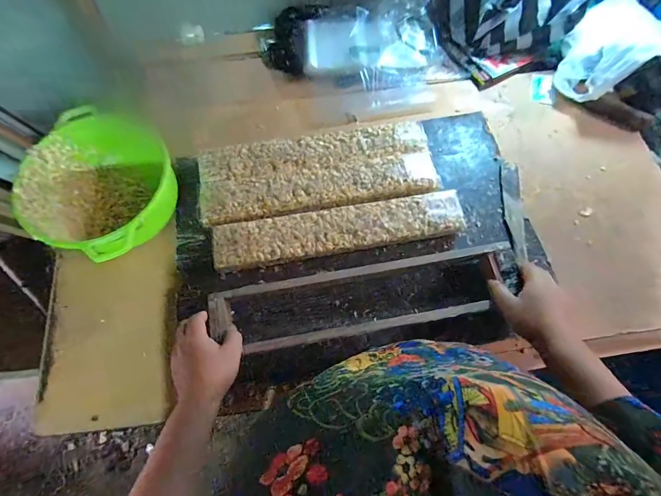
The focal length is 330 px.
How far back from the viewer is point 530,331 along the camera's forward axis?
0.40m

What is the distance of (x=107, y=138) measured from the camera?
531mm

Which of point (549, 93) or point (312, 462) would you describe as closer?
point (312, 462)

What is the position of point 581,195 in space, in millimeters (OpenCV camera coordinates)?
(428, -89, 567)

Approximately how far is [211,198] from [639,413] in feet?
1.86

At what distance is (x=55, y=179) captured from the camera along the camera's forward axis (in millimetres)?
505

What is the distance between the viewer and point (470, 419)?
18.9 centimetres

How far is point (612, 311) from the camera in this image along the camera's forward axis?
1.632ft

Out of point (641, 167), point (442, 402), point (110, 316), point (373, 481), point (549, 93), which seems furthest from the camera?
point (549, 93)

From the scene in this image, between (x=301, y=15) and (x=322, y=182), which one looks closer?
(x=322, y=182)

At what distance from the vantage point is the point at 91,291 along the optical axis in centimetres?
48.3

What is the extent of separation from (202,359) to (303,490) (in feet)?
0.83

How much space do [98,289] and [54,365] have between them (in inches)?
4.49

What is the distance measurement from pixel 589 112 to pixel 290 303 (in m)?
0.66

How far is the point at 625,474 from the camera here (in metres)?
0.17

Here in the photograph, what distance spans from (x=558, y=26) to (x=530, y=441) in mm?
729

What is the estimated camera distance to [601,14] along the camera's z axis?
2.017ft

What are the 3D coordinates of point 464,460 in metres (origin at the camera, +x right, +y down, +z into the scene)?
(0.071, 0.113, 0.174)

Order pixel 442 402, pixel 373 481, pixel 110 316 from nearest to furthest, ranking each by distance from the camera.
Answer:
1. pixel 373 481
2. pixel 442 402
3. pixel 110 316

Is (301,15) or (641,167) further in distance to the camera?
(301,15)

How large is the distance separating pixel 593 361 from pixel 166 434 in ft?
1.53

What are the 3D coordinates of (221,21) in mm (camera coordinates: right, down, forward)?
(-217, -449, 646)

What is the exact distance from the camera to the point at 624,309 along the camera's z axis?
0.50 metres
